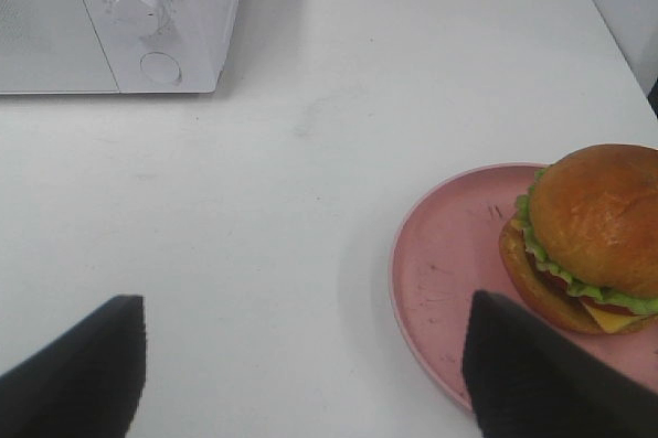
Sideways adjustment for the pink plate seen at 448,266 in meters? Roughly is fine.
0.11 meters right
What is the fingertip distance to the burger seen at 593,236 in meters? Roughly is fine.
roughly 0.26 meters
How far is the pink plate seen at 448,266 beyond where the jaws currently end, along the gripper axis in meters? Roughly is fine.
roughly 0.25 meters
